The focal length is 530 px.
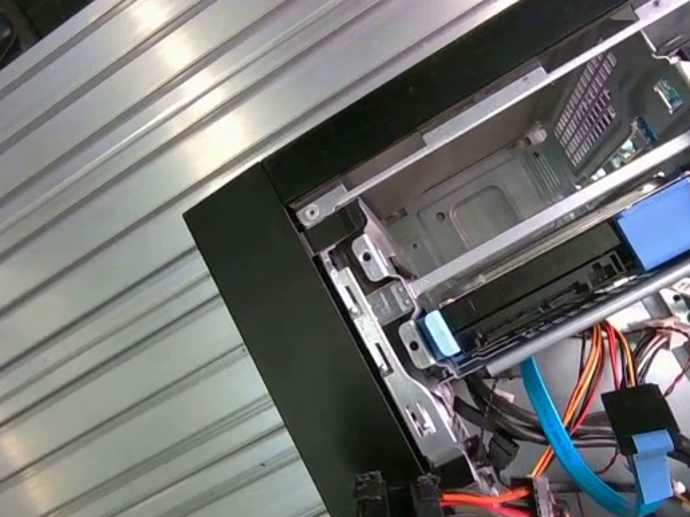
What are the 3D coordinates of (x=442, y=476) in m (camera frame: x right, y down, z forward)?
(0.032, 0.072, 0.171)

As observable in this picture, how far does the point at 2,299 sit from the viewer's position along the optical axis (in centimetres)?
40.8

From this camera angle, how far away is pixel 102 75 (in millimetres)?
407

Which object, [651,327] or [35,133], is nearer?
[651,327]

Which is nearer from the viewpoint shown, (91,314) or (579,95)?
(579,95)

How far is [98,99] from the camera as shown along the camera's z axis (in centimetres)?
40.6

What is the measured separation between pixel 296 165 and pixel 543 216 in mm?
88

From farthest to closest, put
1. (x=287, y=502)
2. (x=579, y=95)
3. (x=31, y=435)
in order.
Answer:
(x=31, y=435) → (x=287, y=502) → (x=579, y=95)

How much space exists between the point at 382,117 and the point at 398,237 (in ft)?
0.558

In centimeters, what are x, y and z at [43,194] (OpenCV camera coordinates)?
(-23.2, -4.9, 40.9)

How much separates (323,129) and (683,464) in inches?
10.14

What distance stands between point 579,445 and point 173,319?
0.902ft

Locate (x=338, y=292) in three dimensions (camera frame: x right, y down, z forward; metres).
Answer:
(-0.002, 0.012, 0.184)

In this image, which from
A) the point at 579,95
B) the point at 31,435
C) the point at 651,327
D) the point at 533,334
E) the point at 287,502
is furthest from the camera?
the point at 31,435

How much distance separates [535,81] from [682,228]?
2.68 inches

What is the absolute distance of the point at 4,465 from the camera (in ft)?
1.298

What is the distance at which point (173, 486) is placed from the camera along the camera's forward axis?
370mm

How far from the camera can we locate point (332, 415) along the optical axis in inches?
6.93

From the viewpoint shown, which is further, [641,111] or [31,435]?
[31,435]

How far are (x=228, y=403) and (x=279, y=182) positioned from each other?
0.229 metres

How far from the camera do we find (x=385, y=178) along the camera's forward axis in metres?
0.186

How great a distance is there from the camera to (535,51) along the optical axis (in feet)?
0.564

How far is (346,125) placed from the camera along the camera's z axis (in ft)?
0.602
